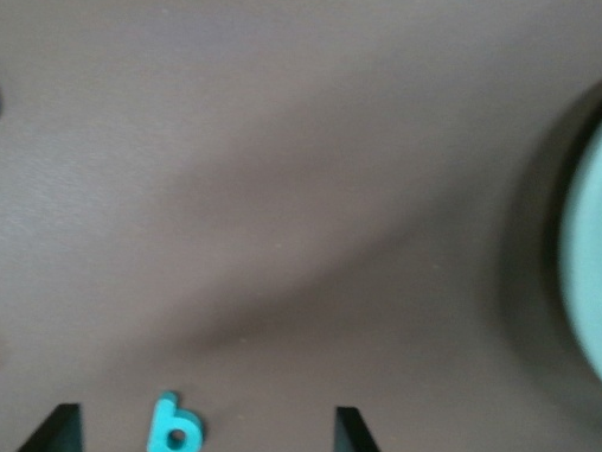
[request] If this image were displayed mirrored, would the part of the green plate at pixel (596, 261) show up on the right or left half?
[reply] Left
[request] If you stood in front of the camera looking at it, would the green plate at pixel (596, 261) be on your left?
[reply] Yes
